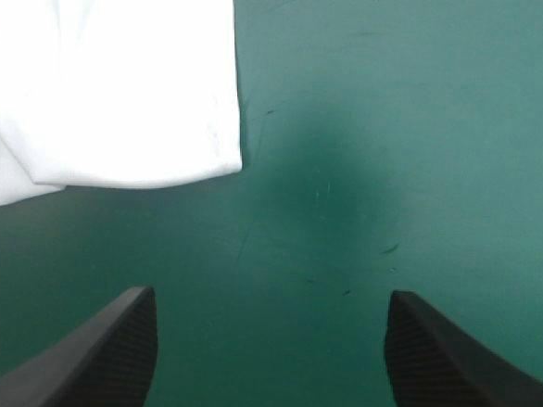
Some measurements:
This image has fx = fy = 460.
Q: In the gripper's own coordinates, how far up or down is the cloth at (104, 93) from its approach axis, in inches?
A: up: 1.7 inches
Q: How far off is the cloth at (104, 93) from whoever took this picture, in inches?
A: 8.7 inches
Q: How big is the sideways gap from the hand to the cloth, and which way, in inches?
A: left: 3.1 inches
